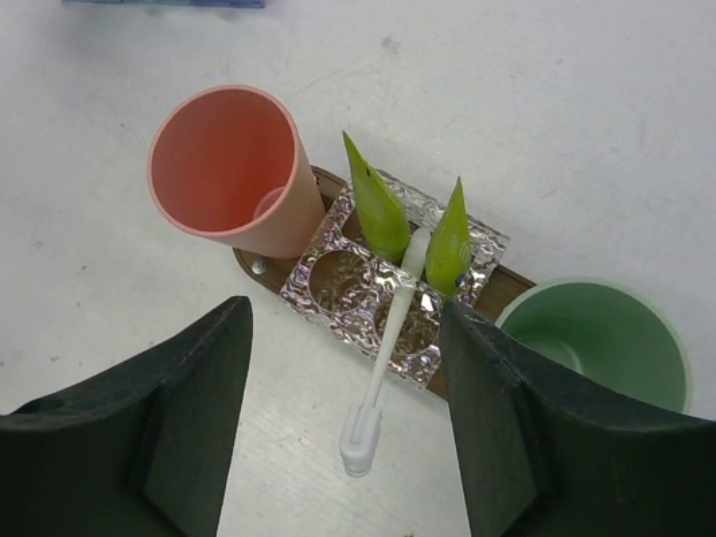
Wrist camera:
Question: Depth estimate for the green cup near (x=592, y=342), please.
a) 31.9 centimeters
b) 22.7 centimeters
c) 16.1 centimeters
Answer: a

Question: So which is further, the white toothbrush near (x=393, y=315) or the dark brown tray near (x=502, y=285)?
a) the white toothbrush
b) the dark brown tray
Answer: b

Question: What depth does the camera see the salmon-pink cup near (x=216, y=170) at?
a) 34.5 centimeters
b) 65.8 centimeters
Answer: a

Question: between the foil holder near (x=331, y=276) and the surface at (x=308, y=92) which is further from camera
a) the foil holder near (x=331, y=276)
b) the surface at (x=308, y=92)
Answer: b

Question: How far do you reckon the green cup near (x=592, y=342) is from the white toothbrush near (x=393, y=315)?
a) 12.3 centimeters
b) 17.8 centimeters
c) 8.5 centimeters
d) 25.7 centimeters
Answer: a

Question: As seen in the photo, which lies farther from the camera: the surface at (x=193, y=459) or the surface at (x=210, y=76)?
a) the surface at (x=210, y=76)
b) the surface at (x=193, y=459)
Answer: a

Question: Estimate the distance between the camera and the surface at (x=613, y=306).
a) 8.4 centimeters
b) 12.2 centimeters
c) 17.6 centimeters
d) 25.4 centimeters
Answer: d

